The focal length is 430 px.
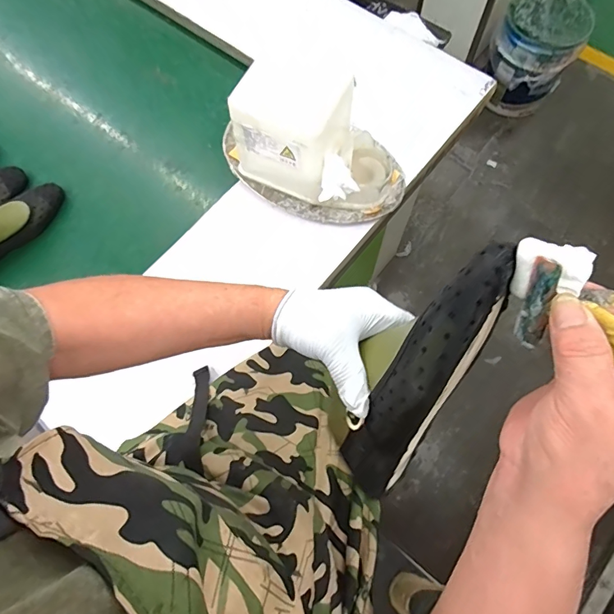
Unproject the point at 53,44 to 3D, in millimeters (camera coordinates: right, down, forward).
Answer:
(-604, -627, 1022)

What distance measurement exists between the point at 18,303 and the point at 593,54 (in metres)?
2.481

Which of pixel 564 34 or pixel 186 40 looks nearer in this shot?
pixel 186 40

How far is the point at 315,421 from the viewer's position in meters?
0.569

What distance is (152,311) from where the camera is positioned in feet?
1.233

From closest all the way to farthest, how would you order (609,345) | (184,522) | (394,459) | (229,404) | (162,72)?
(609,345) → (184,522) → (394,459) → (229,404) → (162,72)

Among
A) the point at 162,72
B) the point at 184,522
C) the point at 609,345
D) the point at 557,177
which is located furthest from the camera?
the point at 557,177

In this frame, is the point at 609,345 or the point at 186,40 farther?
the point at 186,40

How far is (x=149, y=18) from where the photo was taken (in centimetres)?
100.0

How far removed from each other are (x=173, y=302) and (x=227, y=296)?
4.7 centimetres

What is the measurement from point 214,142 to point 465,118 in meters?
0.499

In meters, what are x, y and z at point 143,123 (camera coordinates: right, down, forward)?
(-0.343, -0.387, 0.903)

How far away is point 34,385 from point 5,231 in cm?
57.5

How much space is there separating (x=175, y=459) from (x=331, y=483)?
201mm

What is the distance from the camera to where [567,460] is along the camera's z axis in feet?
0.719

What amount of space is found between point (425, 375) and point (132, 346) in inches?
9.96

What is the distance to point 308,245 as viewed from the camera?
73.6 centimetres

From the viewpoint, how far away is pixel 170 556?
9.22 inches

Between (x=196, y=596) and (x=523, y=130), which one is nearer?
(x=196, y=596)

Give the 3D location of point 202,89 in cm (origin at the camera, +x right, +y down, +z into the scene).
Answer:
(-22.6, -47.0, 92.6)

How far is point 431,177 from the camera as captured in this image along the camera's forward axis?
66.55 inches

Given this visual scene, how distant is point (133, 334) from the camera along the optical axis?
1.221 feet

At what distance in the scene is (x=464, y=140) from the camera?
1717mm
